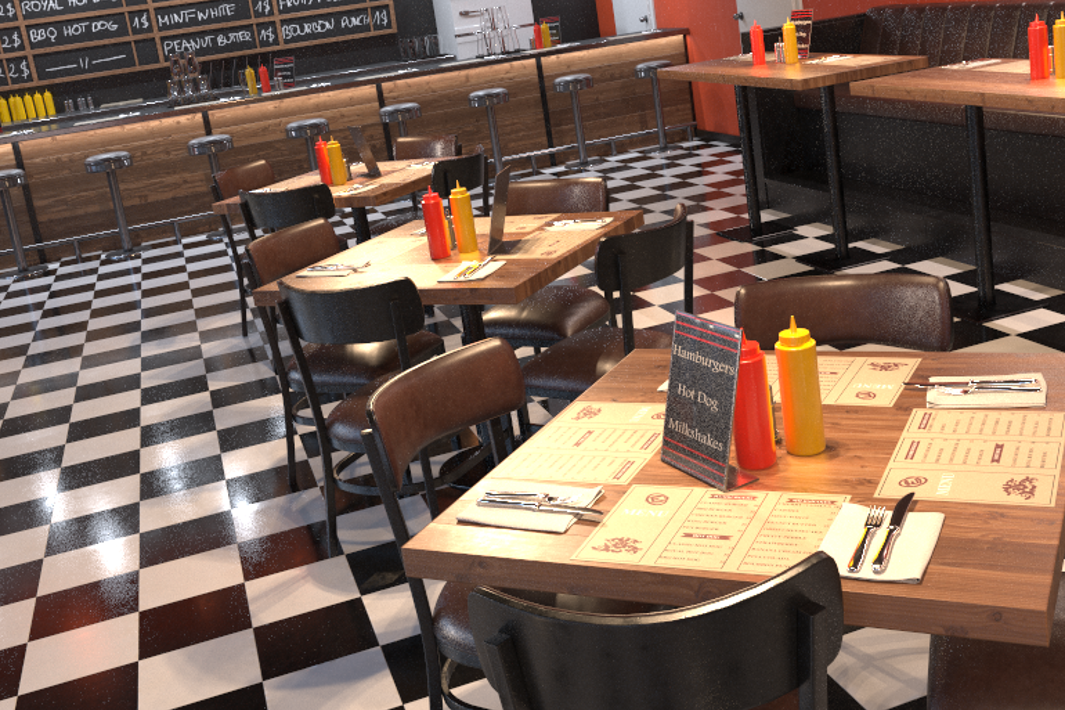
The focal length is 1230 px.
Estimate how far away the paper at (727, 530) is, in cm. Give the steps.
Opposite edges: (573, 557), (847, 497)
Actual size ~ 42.3 cm
Apparent size = sqrt((847 - 573)**2 + (557 - 497)**2) = 280 px
Depth = focal length * actual size / apparent size = 1230 * 42.3 / 280 = 185.8 cm
